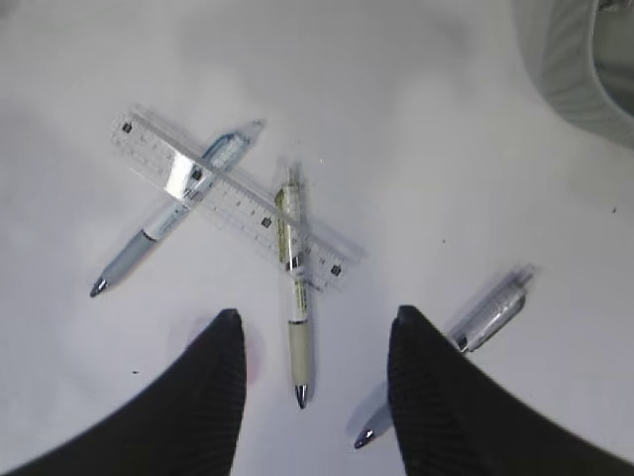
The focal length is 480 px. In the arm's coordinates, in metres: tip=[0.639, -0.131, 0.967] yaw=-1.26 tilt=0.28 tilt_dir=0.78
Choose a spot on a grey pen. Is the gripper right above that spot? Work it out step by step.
Grey pen: at (505, 301)
Spot straight below the gripper: (345, 209)
Offset right in the image ≈ 0.092 m
Offset up in the image ≈ -0.050 m
Image right, in the arm's axes = (cos(yaw), sin(yaw)) = (cos(-1.26), sin(-1.26)) = (0.306, -0.952)
Image up, in the arm's axes = (-sin(yaw), cos(yaw)) = (0.952, 0.306)
Move = offset right × image right + offset up × image up = 0.092 × (0.306, -0.952) + (-0.050) × (0.952, 0.306) = (-0.019, -0.103) m
Goal = tip + move = (0.639, -0.131) + (-0.019, -0.103) = (0.620, -0.234) m
Length of the move = √((-0.019)² + (-0.103)²) = 0.105 m
Lined up (within 0.02 m)? 0.105 ≥ 0.02, so no
